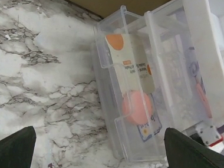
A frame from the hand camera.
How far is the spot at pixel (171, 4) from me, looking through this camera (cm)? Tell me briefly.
Estimated at 35.7 centimeters.
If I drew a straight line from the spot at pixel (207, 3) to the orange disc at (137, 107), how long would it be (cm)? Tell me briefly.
I'd say 17.7 centimeters.
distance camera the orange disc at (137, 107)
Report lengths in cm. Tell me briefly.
Roughly 37.4 centimeters.
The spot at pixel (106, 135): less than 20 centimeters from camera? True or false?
False.
